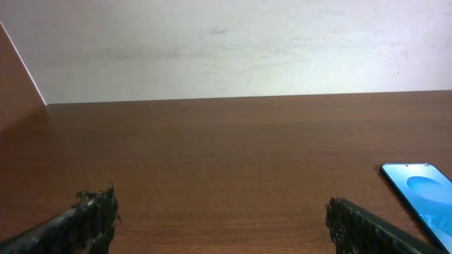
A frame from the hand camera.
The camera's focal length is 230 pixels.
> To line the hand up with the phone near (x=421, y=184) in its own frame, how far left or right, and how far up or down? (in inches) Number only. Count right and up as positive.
[10.6, -5.4]
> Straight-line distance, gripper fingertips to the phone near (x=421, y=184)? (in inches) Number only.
13.8
